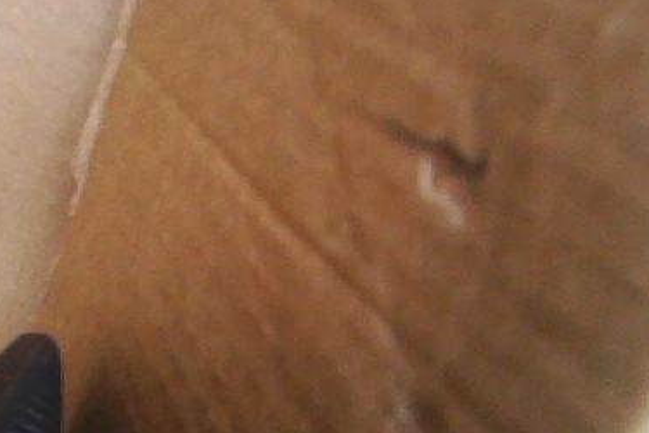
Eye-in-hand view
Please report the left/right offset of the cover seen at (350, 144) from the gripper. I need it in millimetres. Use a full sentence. Seen from the wrist camera, the cover seen at (350, 144) is offset from the fingertips by 12 mm to the right.
